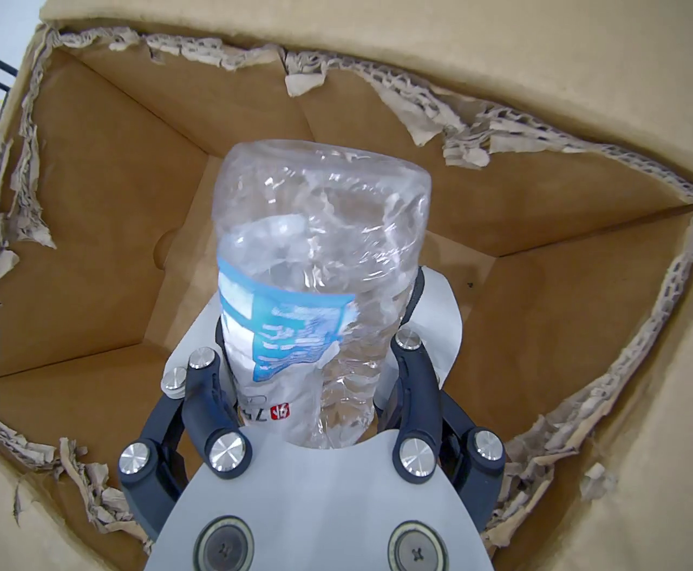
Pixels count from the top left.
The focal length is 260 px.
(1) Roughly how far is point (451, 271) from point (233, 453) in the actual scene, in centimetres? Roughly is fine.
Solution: approx 21 cm
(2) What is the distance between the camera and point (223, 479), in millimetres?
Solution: It's roughly 56 mm from the lens.
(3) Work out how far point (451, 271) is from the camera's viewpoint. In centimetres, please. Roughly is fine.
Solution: It's 22 cm away.
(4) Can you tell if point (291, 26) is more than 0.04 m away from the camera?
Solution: Yes
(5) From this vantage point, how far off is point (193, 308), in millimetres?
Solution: It's about 270 mm away.
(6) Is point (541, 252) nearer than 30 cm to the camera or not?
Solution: Yes
